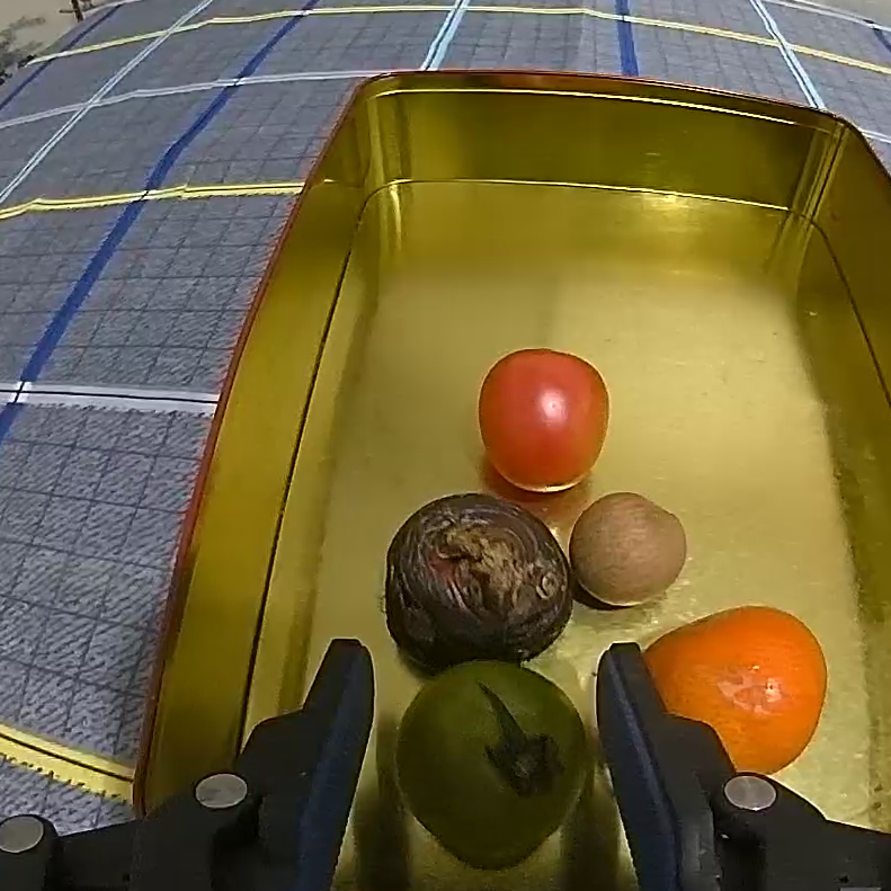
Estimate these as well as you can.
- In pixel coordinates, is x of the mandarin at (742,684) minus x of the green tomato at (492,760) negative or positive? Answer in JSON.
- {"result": "positive"}
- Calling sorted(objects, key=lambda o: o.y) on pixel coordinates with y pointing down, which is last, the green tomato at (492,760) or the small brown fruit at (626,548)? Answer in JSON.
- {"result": "the green tomato"}
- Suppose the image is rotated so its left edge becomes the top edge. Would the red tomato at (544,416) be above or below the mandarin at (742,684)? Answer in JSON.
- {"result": "above"}
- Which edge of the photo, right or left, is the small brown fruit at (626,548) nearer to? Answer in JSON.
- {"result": "right"}
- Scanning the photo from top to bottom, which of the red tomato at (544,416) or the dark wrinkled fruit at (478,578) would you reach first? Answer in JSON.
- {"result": "the red tomato"}
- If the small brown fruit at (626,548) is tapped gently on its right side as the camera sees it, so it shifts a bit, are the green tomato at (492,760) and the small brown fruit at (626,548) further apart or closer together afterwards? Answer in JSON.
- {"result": "closer together"}
